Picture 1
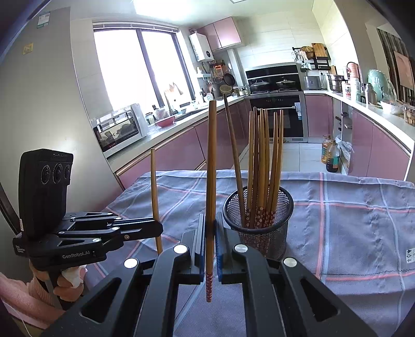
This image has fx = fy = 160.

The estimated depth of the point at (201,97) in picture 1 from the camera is 7.1 ft.
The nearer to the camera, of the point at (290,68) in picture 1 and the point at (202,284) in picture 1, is the point at (202,284) in picture 1.
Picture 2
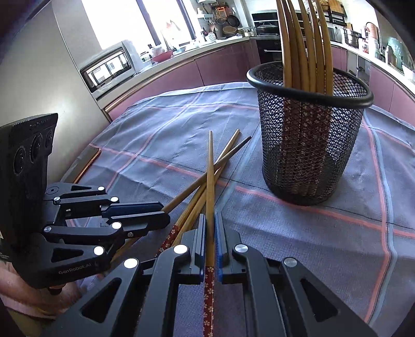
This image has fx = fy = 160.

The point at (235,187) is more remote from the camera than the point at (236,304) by 0.2 ft.
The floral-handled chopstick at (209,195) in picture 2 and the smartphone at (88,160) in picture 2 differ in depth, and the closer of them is the floral-handled chopstick.
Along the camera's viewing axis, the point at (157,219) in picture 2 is 0.4 ft out.
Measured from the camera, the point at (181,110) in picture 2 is 1.0 ft away.
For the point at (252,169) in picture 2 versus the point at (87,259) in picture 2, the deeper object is the point at (252,169) in picture 2.
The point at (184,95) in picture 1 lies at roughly 6.9 ft from the camera.
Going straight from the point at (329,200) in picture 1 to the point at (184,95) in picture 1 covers 7.6 ft.
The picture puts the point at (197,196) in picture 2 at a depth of 0.5 ft.
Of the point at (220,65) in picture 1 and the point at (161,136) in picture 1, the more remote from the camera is the point at (220,65) in picture 1.
